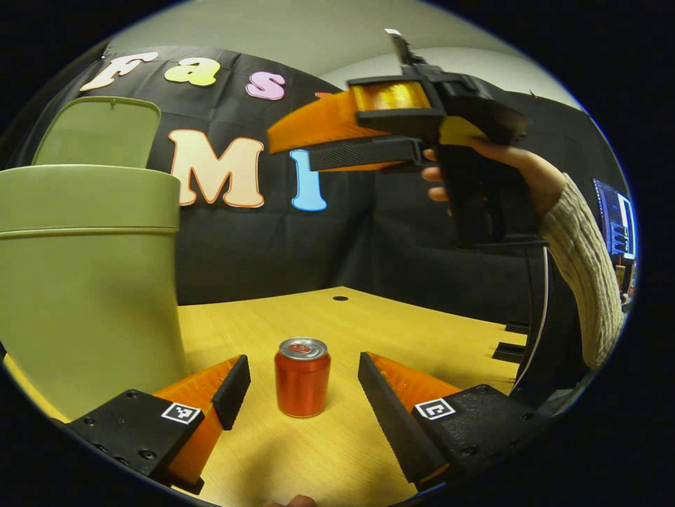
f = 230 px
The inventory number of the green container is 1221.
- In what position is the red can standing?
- Upright
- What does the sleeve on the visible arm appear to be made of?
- The sleeve appears to be made of a knitted fabric.
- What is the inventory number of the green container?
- The inventory number of the green container is 1221.
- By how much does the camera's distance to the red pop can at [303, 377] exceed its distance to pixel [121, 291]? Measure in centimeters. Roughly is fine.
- Approximately 9 cm.
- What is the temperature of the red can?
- The temperature of the red can cannot be determined from the photo.
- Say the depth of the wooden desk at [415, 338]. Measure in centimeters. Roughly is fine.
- Approximately 44 cm.
